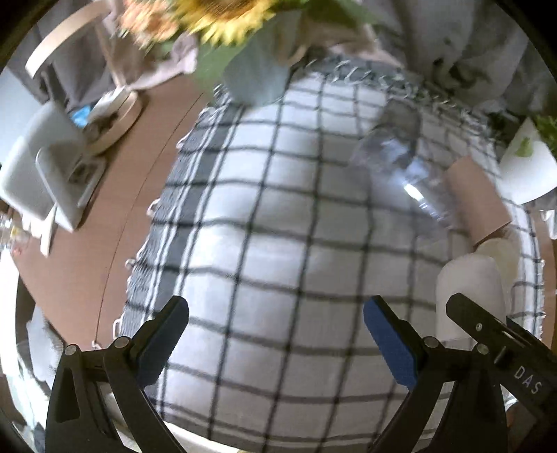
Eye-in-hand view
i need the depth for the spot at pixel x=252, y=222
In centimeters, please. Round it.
22 centimeters
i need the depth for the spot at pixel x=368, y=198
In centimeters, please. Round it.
23 centimeters
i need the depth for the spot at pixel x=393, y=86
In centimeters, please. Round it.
29 centimeters
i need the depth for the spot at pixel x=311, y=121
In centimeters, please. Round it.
27 centimeters
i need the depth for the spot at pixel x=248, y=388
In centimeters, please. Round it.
17 centimeters
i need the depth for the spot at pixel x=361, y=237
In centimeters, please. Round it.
21 centimeters
